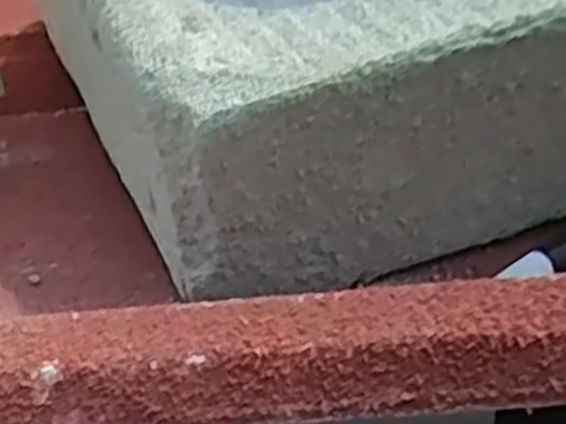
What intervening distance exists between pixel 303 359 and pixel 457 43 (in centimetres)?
9.3

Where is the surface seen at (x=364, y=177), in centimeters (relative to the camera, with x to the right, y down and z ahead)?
(2.2, -0.9, 26.9)

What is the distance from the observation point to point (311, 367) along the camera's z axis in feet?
0.721

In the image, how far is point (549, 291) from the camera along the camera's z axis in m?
0.230

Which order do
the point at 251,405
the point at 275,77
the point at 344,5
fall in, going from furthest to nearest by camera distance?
1. the point at 344,5
2. the point at 275,77
3. the point at 251,405

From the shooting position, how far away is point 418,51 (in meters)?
0.255

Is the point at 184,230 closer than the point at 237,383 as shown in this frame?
No

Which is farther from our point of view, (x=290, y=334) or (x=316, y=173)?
(x=316, y=173)

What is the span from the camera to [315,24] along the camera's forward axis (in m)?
0.269

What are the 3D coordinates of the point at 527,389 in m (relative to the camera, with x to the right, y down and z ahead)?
(0.053, 0.039, 0.219)

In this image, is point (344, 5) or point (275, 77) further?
point (344, 5)

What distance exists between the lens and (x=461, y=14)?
266mm

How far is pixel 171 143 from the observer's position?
0.254 meters

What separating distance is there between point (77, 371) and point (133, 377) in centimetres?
1.3

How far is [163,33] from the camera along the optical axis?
0.273 meters

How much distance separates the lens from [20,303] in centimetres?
30.0

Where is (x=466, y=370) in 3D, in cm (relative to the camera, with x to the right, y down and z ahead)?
(4.0, 3.5, 22.0)

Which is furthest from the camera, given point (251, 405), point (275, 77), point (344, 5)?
point (344, 5)

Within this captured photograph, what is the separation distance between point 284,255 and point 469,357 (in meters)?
0.071

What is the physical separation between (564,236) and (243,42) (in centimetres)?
11.0

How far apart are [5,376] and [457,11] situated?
0.150 m

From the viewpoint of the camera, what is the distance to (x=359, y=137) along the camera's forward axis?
26.0 centimetres
